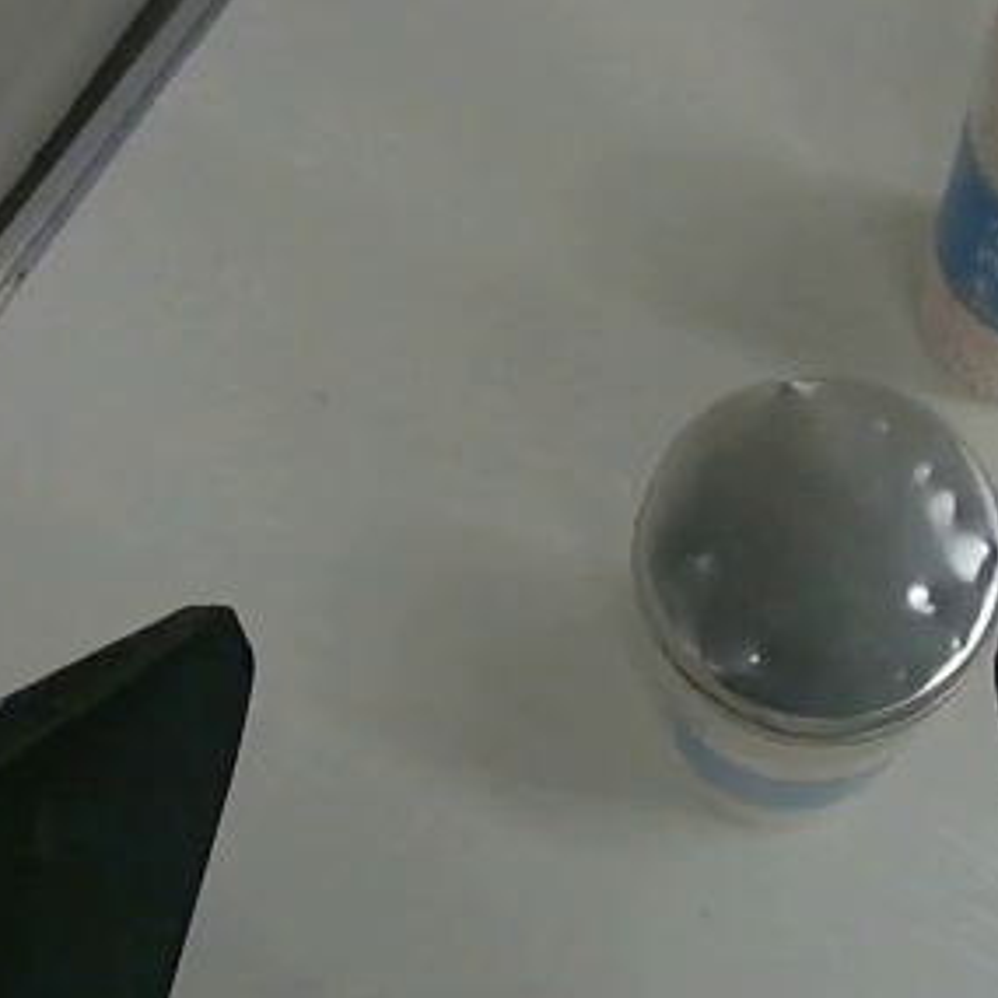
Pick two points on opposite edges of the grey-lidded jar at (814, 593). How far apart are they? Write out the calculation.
Real span ~ 5.8 cm
Opposite edges: (665, 455), (937, 707)
Apparent span = sqrt((937 - 665)**2 + (707 - 455)**2) = 371 px
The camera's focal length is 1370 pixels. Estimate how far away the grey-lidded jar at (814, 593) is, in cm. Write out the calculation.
Depth = focal length * real span / apparent span = 1370 * 5.8 / 371 = 21.4 cm
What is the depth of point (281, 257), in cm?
40.5
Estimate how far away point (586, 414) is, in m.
0.384
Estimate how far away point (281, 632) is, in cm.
36.6
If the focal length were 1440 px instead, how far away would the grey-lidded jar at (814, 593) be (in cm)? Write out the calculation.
Depth = focal length * real span / apparent span = 1440 * 5.8 / 371 = 22.5 cm
